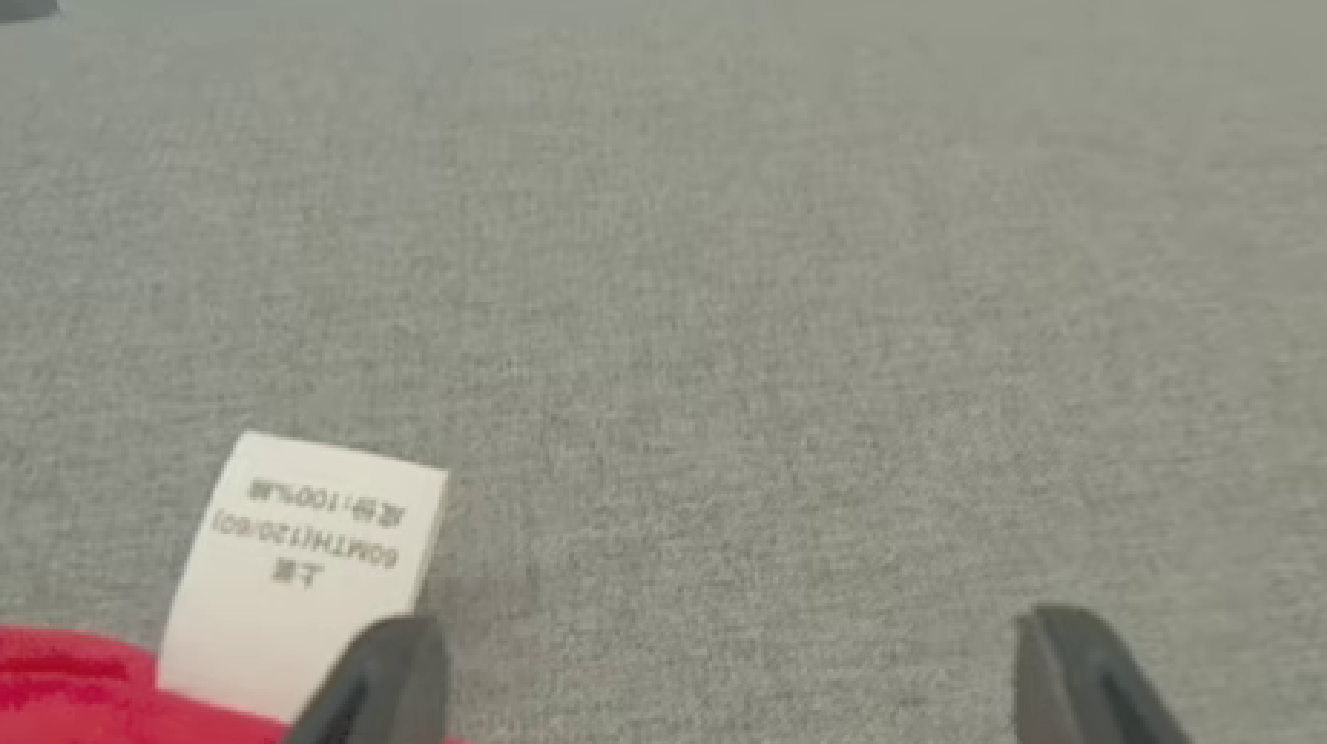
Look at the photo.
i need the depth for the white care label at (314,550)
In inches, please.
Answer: I'd say 6.1 inches.
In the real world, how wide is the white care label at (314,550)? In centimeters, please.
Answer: Probably around 2.5 centimeters.
